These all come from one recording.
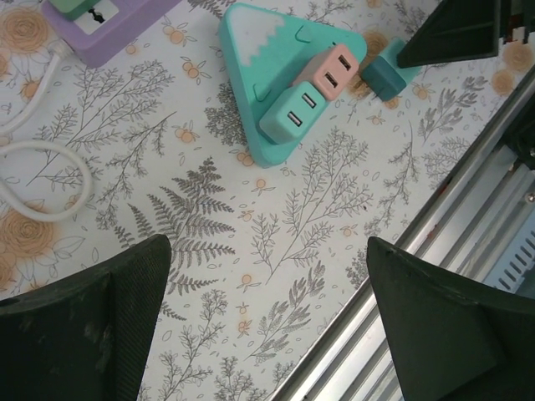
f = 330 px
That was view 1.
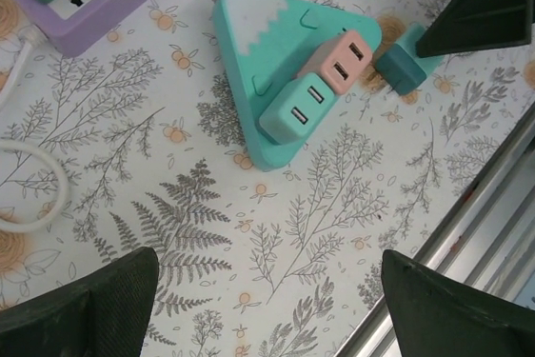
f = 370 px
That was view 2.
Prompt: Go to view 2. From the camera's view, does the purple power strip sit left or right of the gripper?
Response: Left

